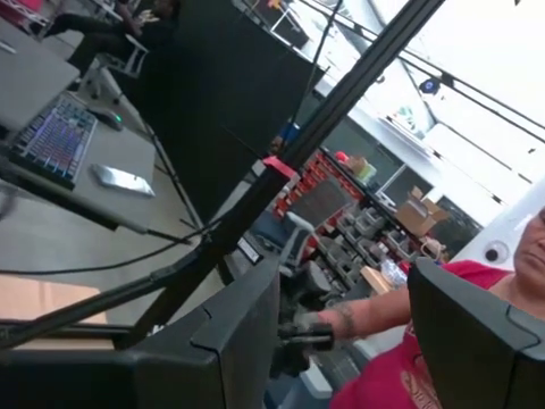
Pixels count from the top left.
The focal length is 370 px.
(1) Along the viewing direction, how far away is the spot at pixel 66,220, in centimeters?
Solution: Estimated at 222.5 centimeters.
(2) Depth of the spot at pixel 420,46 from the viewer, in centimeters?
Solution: The spot at pixel 420,46 sits about 374.4 centimeters away.
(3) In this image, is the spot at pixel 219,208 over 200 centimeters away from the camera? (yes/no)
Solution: Yes.
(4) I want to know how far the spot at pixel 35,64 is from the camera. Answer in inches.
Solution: Approximately 43.2 inches.
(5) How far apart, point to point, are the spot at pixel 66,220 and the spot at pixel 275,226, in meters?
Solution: Around 1.385 meters, point to point.
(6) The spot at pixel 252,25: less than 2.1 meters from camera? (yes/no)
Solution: No.
